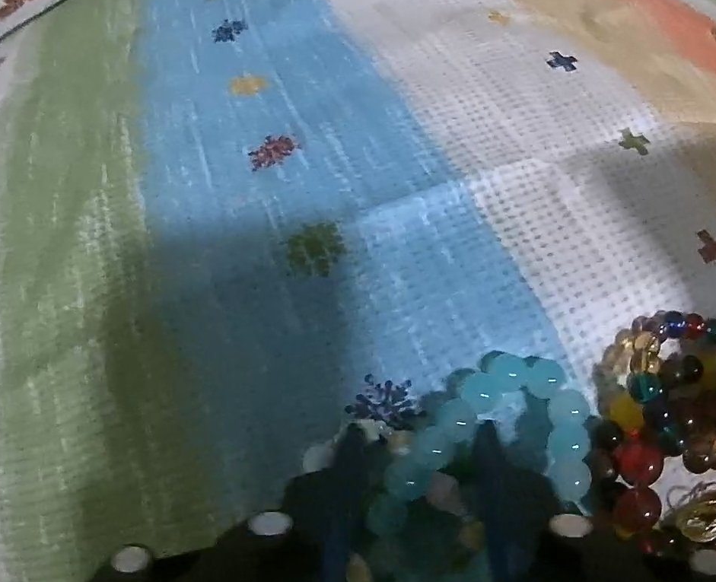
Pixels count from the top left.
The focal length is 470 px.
**Which is farther out, the striped cloth located at x=274, y=74 or point x=205, y=180?**
striped cloth located at x=274, y=74

**Which is farther out, point x=584, y=399 or point x=415, y=200?**
point x=415, y=200

**Which is farther out, point x=272, y=574 or point x=466, y=481?**
point x=466, y=481

**Which is farther out, point x=407, y=1 or point x=447, y=208?**
point x=407, y=1

